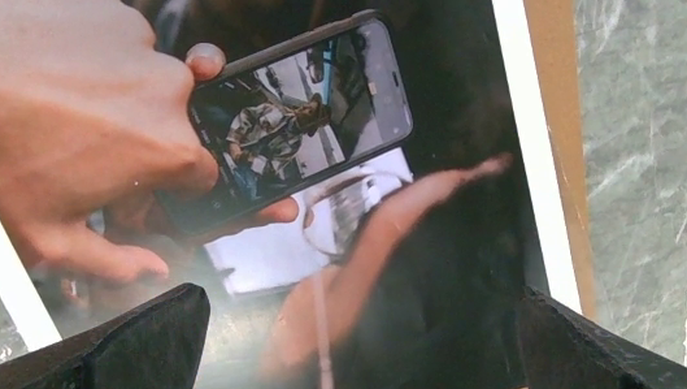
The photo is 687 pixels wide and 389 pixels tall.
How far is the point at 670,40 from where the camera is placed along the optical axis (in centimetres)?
32.3

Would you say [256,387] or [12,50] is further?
[256,387]

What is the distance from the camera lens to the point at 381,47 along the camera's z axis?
291mm

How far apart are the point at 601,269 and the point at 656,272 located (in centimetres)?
4.3

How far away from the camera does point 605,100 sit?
0.33 m

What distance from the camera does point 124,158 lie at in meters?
0.28

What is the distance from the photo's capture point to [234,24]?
0.28 m

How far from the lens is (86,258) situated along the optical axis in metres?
0.29

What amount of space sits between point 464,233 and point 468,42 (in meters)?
0.11

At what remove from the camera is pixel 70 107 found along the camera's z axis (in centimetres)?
27.4

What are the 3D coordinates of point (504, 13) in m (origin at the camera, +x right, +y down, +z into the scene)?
(0.086, -0.096, 0.298)

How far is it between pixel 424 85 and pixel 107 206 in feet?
0.57

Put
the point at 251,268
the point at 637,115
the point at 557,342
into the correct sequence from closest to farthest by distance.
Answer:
the point at 557,342 < the point at 251,268 < the point at 637,115

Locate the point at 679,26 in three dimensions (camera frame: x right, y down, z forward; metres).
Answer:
(0.199, -0.099, 0.322)

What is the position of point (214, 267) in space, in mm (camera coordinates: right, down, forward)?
(-68, 39, 302)

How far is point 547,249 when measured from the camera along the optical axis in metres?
0.33

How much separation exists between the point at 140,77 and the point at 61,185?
0.07m

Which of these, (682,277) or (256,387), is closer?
(256,387)

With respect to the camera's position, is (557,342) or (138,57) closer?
(557,342)

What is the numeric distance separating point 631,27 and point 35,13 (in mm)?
308

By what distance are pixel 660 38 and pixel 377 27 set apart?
0.17 metres

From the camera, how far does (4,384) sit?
83 millimetres

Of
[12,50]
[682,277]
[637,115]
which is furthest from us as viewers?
[682,277]
